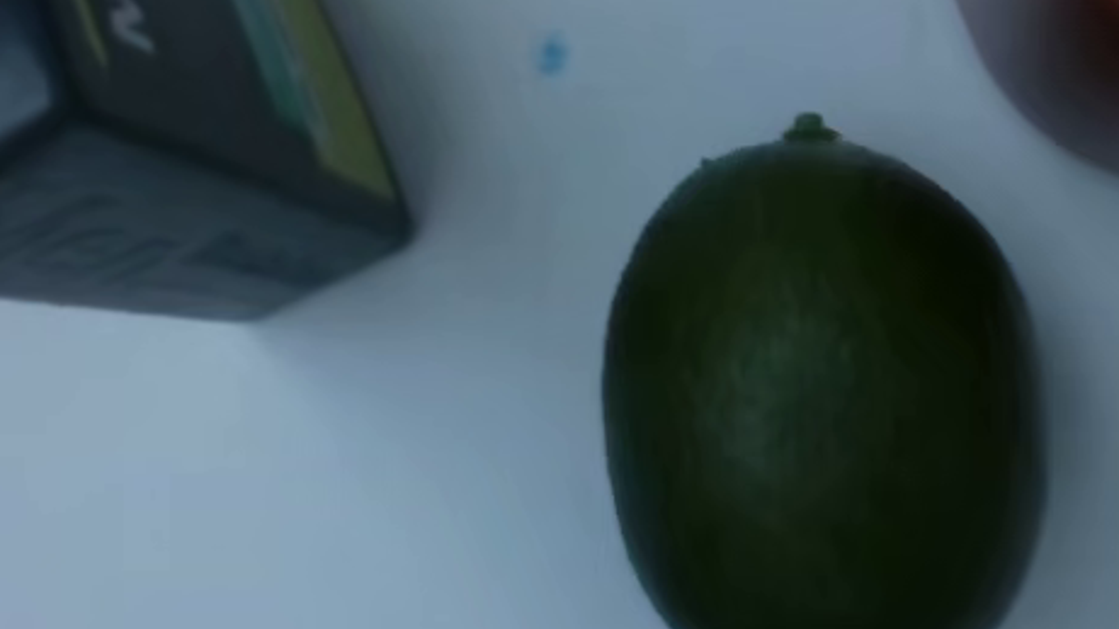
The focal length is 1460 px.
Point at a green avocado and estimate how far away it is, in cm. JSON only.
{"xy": [819, 433], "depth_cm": 17.5}
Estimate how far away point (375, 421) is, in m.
0.236
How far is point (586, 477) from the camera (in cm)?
23.5
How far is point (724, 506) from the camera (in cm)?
17.8
